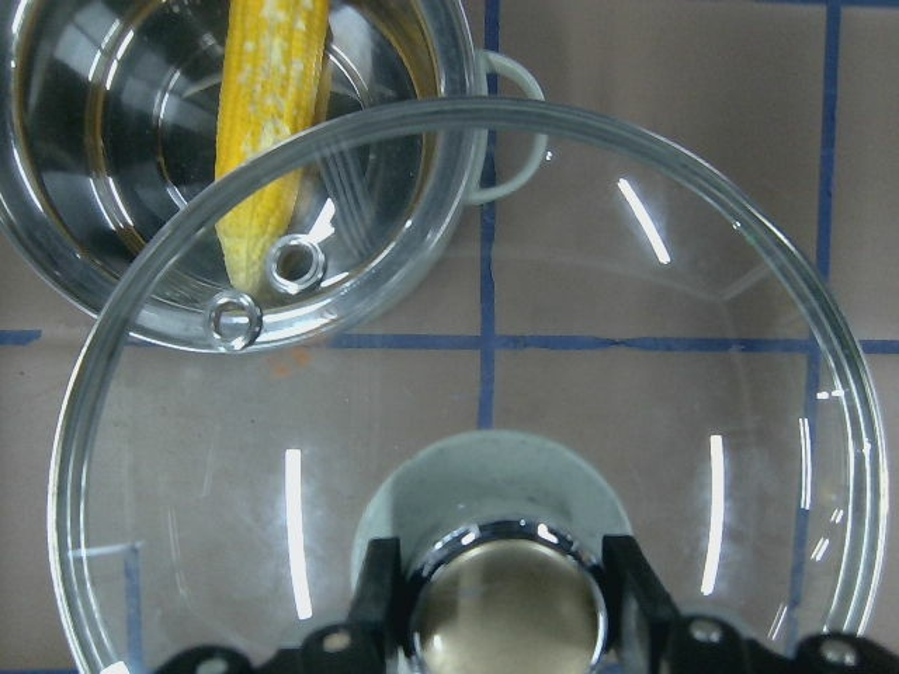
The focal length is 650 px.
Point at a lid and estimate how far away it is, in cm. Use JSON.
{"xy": [620, 357], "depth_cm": 45.7}
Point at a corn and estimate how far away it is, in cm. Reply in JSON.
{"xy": [276, 35], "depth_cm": 33.6}
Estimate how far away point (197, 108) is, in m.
0.397
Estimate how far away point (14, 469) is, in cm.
44.3
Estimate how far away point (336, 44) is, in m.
0.379
